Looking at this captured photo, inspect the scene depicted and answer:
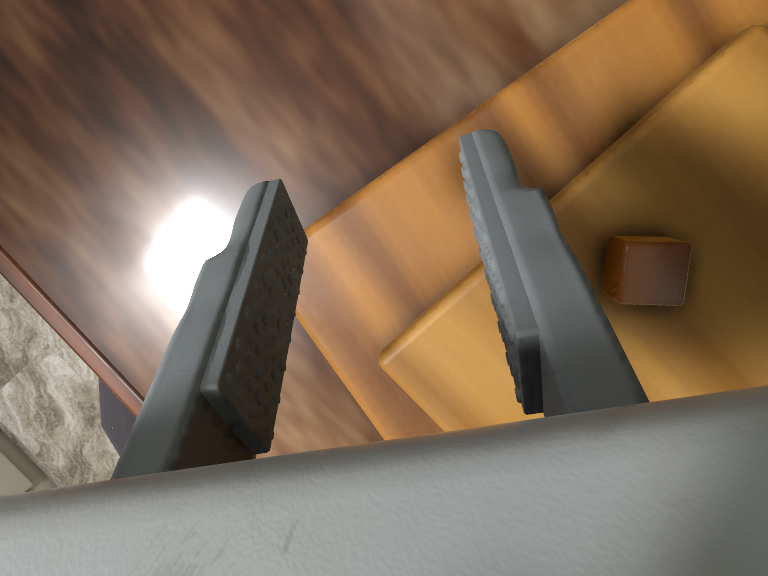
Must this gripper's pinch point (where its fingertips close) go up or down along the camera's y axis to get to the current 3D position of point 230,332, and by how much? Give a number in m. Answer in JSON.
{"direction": "down", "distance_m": 0.042}

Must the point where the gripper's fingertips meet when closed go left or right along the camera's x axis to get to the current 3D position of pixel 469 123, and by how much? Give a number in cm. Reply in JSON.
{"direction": "right", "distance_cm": 3.9}

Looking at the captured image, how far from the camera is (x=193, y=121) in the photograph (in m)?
0.25

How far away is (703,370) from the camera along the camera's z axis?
0.671 feet

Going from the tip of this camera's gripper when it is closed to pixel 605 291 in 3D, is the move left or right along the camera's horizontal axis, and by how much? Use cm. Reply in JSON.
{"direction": "right", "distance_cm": 9.2}

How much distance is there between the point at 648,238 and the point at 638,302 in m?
0.03

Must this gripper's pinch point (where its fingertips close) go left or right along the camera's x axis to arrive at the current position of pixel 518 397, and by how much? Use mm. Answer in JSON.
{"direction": "right", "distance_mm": 26}

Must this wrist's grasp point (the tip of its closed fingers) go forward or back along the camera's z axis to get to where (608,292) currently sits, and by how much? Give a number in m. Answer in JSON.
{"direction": "forward", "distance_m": 0.050}

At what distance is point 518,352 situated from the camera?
7.5 centimetres

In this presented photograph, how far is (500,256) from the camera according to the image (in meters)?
0.09

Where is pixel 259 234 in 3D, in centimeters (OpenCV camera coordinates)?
(-2.9, -1.2, 11.2)

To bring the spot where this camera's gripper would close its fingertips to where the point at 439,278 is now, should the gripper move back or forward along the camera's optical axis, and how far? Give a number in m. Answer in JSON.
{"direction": "forward", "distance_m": 0.081}

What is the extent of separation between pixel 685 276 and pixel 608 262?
0.03m

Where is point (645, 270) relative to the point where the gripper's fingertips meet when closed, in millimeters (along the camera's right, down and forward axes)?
(98, 27, 36)

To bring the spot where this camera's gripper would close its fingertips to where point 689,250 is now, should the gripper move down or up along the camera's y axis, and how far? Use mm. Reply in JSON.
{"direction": "down", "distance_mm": 20}

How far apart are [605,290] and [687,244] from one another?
0.110ft

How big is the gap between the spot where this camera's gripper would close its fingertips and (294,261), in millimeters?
37

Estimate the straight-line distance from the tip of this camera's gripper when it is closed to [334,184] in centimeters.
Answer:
11.6

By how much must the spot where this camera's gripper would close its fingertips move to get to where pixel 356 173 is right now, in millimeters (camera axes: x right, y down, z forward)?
(-12, -26, 109)

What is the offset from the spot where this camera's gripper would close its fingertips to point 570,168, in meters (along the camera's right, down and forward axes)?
(0.081, -0.018, 0.064)
